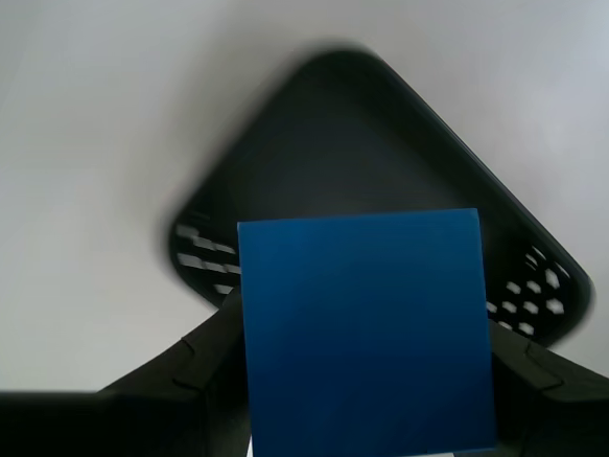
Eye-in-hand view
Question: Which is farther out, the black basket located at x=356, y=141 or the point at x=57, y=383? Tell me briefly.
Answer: The point at x=57, y=383 is deeper.

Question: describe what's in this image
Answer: A wrist-camera view shows a blue block-like object between dark gripper fingers, above a blurry black basket with holes in its sides on a pale surface.

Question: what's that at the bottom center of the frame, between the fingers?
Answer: It's a plain blue block-like object with a flat face.

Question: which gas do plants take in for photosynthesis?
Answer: carbon dioxide

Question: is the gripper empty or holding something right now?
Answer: It appears to be holding something between its fingers.

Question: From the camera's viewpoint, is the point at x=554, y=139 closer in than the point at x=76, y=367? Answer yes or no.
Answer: yes

